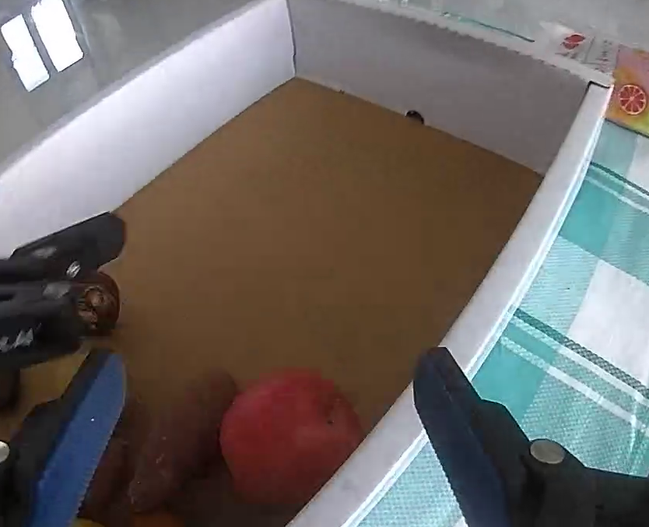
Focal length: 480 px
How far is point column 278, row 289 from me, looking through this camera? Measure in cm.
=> Around 31.0 centimetres
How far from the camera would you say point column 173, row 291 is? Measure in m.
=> Around 0.315 metres
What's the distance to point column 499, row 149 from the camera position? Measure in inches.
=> Around 14.4 inches
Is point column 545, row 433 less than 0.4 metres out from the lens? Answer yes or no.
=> Yes
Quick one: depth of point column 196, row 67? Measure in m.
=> Around 0.356 metres
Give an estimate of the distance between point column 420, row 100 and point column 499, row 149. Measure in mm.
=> Around 80 millimetres
